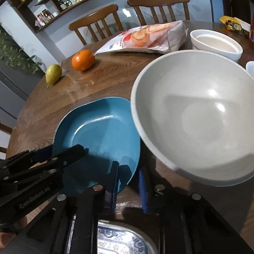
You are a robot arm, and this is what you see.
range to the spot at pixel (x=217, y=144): 105 mm
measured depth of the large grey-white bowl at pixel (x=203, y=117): 122 mm
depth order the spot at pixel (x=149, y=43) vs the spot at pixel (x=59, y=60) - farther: the spot at pixel (x=59, y=60)
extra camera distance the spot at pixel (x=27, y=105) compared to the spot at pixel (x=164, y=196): 313 mm
